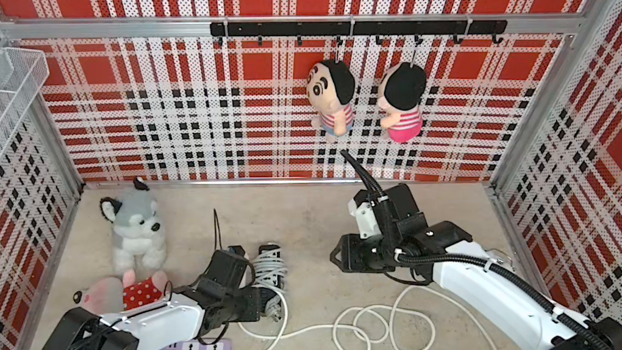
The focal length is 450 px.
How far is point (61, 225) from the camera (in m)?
1.212
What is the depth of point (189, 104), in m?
1.100
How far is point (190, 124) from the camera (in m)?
1.143
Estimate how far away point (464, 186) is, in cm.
125.0
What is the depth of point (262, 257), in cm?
100.3
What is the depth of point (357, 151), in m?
1.239
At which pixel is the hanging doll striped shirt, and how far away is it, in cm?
(330, 84), 92.8 cm
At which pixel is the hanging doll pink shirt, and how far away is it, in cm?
(399, 108), 98.3 cm
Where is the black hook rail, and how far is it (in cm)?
(419, 28), 89.9 cm
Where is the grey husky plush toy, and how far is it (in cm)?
(138, 246), 99.7 cm
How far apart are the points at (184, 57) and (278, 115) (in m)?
0.273
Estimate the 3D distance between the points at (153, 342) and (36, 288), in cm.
66.0
